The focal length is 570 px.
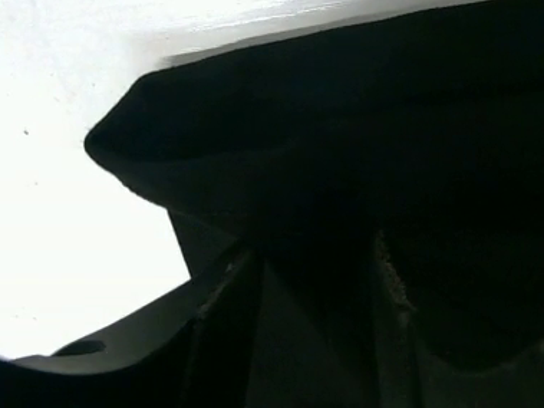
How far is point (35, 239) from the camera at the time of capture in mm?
207

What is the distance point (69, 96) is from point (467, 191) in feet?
0.372

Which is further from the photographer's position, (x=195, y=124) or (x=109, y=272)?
(x=109, y=272)

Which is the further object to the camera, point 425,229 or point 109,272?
point 109,272

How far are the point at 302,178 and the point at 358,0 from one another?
1.84 inches

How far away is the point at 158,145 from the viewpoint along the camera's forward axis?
0.148 meters

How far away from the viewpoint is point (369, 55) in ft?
0.417

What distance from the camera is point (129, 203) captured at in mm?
183

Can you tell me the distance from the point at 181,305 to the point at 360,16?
0.076m

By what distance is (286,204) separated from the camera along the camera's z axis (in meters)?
0.152

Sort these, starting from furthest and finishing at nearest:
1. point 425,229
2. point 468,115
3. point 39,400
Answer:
point 425,229 > point 468,115 > point 39,400

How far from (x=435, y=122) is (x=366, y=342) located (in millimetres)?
82

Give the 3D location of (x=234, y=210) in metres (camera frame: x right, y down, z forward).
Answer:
(-0.010, 0.002, 0.155)

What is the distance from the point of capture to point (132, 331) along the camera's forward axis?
86 millimetres

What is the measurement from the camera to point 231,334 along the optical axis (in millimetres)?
99

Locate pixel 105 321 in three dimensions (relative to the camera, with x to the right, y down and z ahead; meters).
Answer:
(-0.062, 0.044, 0.222)

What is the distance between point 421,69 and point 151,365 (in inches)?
3.56

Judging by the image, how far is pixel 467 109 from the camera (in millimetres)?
127

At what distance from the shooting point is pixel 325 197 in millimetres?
150

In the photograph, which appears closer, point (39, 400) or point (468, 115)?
point (39, 400)

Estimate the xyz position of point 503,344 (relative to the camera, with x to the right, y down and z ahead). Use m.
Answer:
(0.031, 0.019, 0.074)

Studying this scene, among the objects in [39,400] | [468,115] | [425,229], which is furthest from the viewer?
[425,229]
